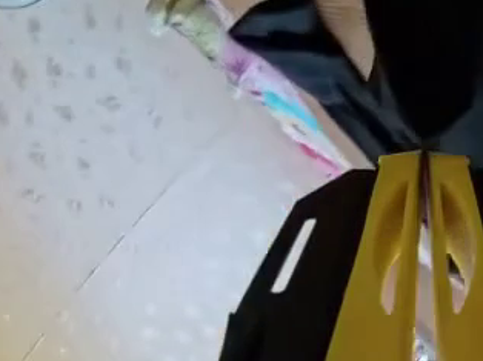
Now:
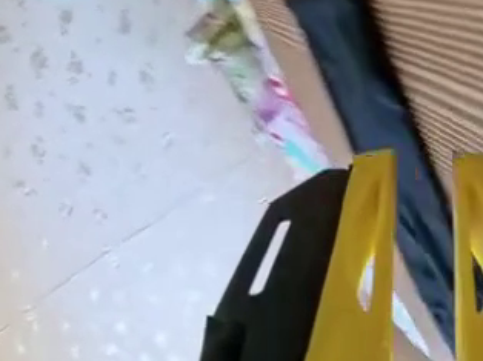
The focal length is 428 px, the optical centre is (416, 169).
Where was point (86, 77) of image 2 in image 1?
[67, 77]
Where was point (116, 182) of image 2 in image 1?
[115, 169]
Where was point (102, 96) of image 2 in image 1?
[84, 90]
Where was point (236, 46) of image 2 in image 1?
[191, 7]
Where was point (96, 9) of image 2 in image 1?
[61, 12]
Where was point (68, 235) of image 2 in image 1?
[82, 231]
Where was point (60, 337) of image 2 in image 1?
[97, 332]
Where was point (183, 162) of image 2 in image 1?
[174, 135]
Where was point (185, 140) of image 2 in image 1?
[171, 114]
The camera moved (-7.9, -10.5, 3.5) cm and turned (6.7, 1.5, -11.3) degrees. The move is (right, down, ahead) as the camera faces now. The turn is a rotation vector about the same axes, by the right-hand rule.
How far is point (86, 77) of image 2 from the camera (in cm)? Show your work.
Same point in image 1: (67, 77)
Lens distortion: too large to triangulate
Depth by eye ≈ 110.2 cm
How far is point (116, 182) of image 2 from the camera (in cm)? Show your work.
Same point in image 1: (115, 169)
Lens distortion: too large to triangulate
Depth by eye ≈ 126.1 cm
